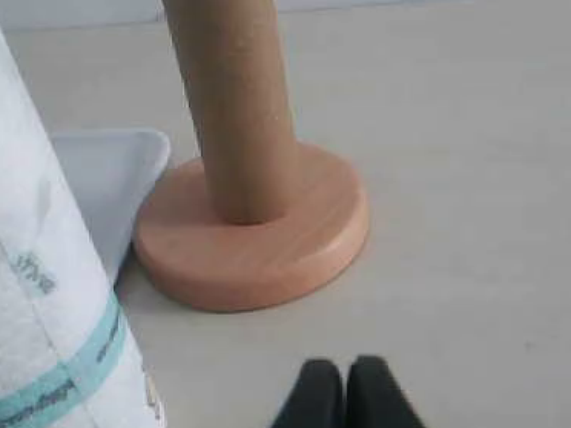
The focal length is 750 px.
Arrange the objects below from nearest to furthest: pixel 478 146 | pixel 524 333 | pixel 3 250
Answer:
pixel 3 250, pixel 524 333, pixel 478 146

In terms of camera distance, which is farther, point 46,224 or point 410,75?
point 410,75

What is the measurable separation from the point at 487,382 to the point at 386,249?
0.332 ft

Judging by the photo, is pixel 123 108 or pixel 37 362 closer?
pixel 37 362

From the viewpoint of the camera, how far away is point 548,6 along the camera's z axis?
606 mm

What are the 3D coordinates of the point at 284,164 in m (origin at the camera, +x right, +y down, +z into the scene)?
(0.000, -0.025, 0.388)

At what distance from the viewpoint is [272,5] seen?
1.133ft

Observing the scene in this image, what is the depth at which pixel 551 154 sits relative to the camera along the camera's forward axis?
0.440m

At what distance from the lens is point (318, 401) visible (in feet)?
0.328

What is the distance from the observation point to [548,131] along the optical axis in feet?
1.513

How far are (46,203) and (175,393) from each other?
0.126 meters

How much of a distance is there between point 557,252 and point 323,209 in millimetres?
122

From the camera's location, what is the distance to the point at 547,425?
29.4 cm

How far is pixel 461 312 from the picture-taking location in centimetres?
35.1

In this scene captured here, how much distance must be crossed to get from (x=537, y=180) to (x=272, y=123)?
0.526 feet

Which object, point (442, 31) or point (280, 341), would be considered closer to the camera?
point (280, 341)

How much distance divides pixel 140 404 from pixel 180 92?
1.043 feet

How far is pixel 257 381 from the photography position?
33.8 centimetres

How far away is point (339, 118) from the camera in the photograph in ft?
1.676

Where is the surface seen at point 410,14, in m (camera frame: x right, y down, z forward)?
(0.106, -0.169, 0.633)

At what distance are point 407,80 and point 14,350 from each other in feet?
1.199

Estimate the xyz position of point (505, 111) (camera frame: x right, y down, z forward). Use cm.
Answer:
(14.4, -6.8, 48.7)

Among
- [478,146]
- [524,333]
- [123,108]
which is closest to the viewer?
[524,333]
